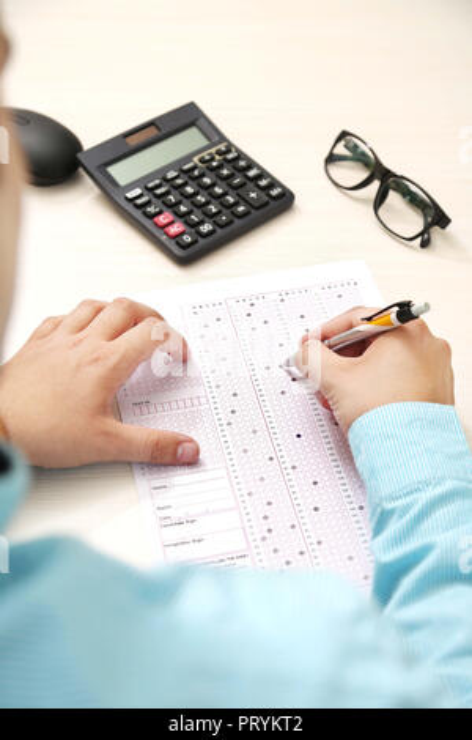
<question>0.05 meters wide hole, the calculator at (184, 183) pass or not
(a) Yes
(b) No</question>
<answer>b</answer>
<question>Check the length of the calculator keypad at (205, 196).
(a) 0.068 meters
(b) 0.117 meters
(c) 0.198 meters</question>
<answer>b</answer>
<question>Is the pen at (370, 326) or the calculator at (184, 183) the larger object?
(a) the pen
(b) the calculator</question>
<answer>b</answer>
